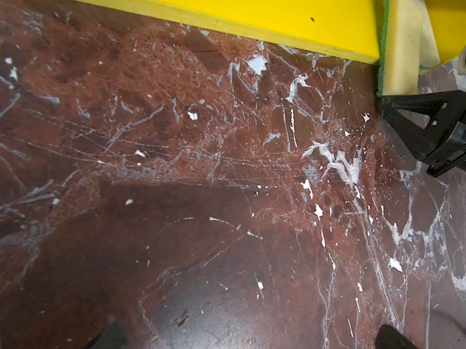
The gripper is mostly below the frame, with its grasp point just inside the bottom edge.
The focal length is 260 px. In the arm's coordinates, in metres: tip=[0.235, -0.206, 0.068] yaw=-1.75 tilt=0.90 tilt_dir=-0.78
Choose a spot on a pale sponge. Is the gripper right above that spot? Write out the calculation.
Pale sponge: at (397, 71)
Going straight down, the gripper lands at: (182, 315)
Gap right in the picture ≈ 0.237 m
Gap up in the picture ≈ 0.228 m
Picture right, in the arm's axes = (cos(yaw), sin(yaw)) = (cos(-1.75), sin(-1.75)) = (-0.178, -0.984)
Picture up, in the arm's axes = (-sin(yaw), cos(yaw)) = (0.984, -0.178)
Move = gap right × picture right + gap up × picture up = 0.237 × (-0.178, -0.984) + 0.228 × (0.984, -0.178) = (0.182, -0.274) m
Target = tip + move = (0.235, -0.206) + (0.182, -0.274) = (0.417, -0.480) m
Length of the move = √(0.182² + (-0.274)²) = 0.329 m
Lined up (within 0.02 m)? 0.329 ≥ 0.02, so no
